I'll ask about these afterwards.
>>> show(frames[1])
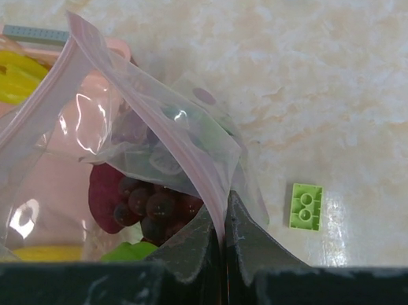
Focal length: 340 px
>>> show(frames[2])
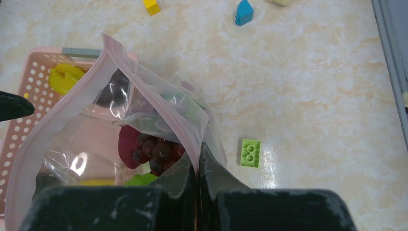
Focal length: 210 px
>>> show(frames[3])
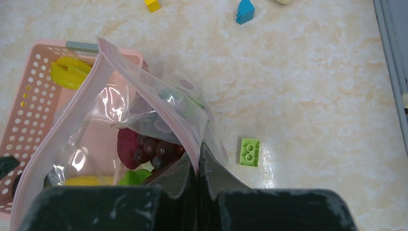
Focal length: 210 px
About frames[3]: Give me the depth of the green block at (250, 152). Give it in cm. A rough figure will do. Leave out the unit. 36
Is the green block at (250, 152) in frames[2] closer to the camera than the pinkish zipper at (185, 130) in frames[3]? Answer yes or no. No
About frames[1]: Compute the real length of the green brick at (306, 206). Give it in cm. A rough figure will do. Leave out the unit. 5
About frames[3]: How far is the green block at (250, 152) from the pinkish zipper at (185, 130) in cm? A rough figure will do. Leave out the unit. 27
